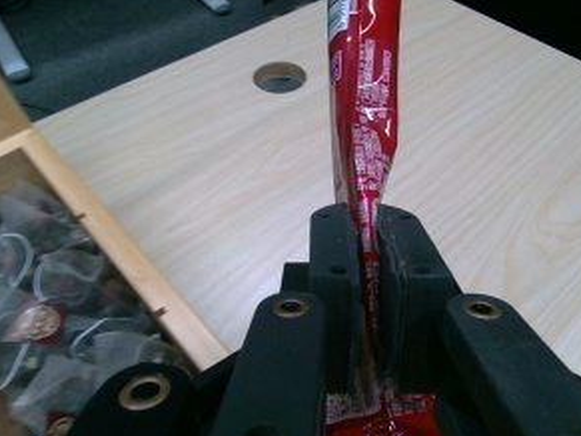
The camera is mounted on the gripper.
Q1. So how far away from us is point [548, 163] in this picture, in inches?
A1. 13.2

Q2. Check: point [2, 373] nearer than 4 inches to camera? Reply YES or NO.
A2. NO

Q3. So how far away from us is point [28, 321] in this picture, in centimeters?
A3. 19.8

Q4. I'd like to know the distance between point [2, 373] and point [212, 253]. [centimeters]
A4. 13.2

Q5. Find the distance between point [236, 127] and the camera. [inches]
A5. 14.5

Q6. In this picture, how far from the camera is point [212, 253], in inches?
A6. 11.5

